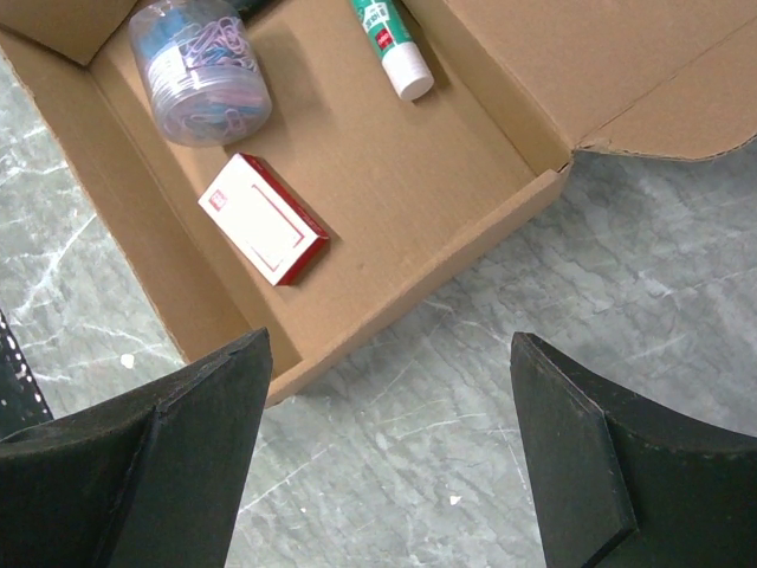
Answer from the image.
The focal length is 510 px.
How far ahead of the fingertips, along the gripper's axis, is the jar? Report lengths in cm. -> 15.6 cm
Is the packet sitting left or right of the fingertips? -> Left
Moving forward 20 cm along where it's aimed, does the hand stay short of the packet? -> No
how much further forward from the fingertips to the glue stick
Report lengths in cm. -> 17.3 cm
